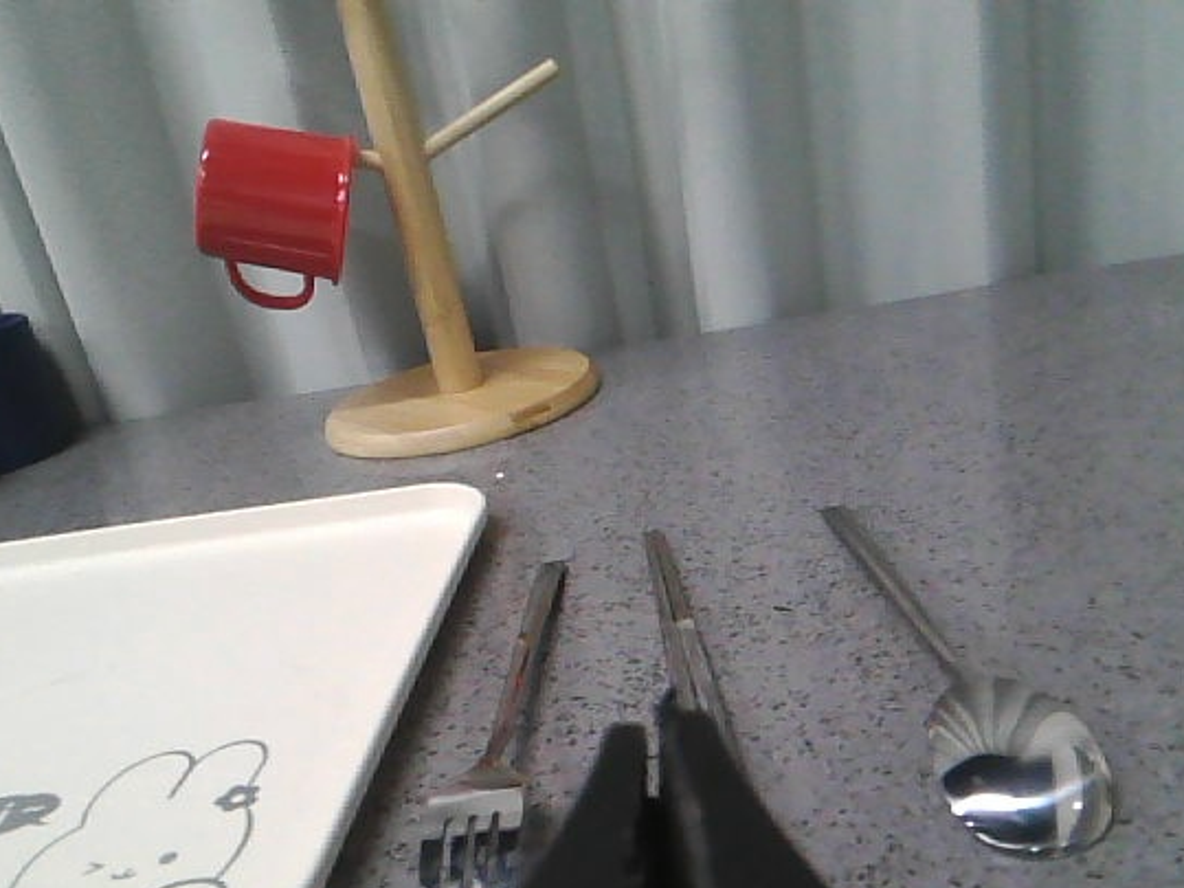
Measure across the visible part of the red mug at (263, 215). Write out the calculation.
Actual size ≈ 6.7 cm
Opposite edges: (197, 207), (347, 227)
Size in the image = √((347 − 197)² + (227 − 207)²) = 151 px
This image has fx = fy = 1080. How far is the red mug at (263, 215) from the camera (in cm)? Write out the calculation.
Distance = focal length × actual size / size in the image = 1080 × 6.7 / 151 = 47.9 cm
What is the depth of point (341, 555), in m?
0.430
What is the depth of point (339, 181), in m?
0.505
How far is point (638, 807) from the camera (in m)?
0.093
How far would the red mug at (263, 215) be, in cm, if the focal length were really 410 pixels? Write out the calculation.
Distance = focal length × actual size / size in the image = 410 × 6.7 / 151 = 18.2 cm
